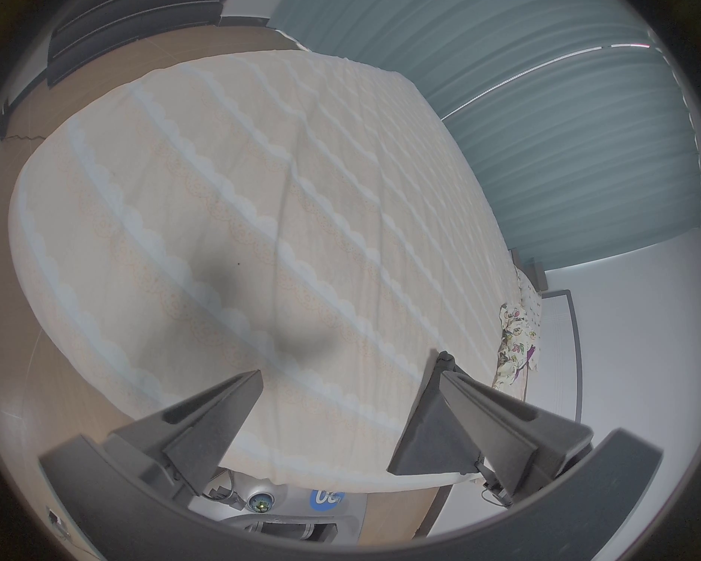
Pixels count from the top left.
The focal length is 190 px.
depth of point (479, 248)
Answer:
Approximately 58.8 centimeters.
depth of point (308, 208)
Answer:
Approximately 19.0 centimeters.
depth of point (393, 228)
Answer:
Approximately 27.5 centimeters.
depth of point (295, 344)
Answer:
Approximately 15.6 centimeters.
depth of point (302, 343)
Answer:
Approximately 16.0 centimeters.
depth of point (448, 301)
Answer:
Approximately 34.6 centimeters.
